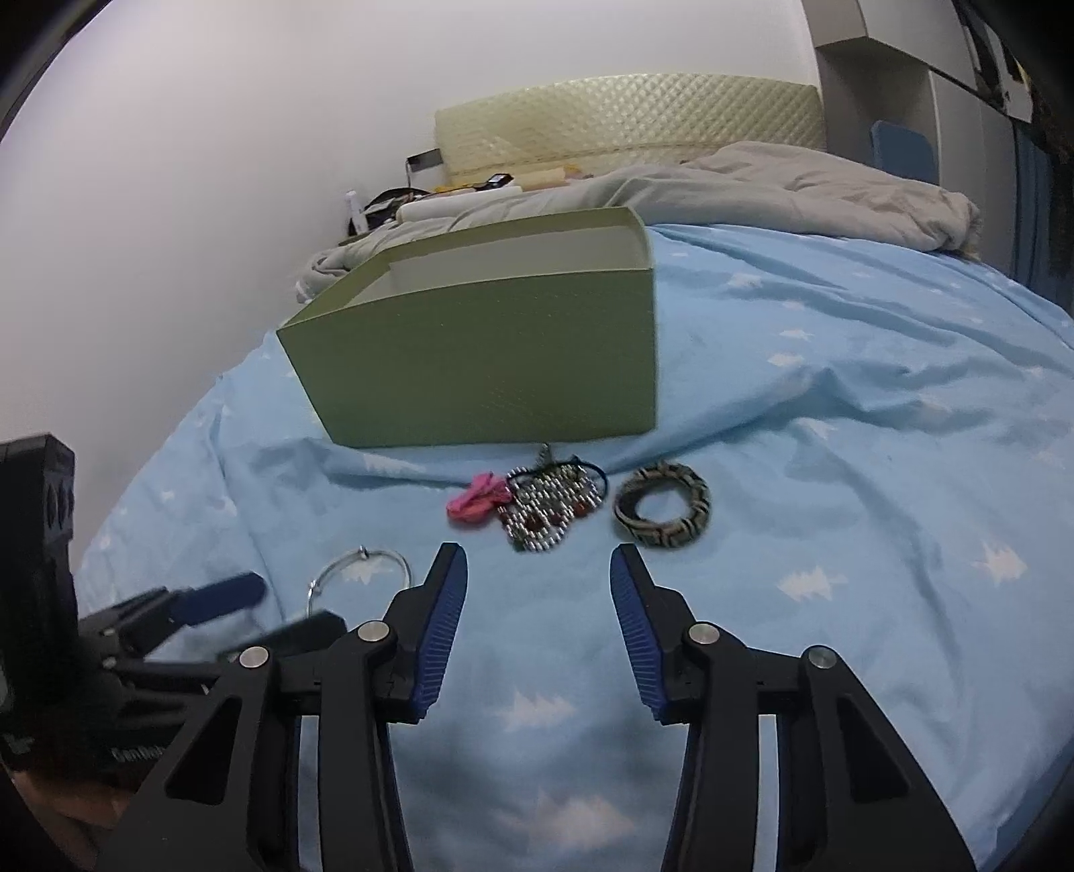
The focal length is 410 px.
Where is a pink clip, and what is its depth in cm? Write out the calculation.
Pixel: (486, 492)
Endpoints: (449, 519), (505, 480)
Span in pixels = sqrt((505 - 449)**2 + (519 - 480)**2) = 68 px
Physical span ~ 3.6 cm
Distance = focal length * physical span / span in pixels = 410 * 3.6 / 68 = 21.7 cm
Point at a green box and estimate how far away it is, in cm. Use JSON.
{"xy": [509, 331], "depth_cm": 21.7}
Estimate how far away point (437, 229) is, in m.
0.750
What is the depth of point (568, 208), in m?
0.669
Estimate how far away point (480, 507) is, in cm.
21.4
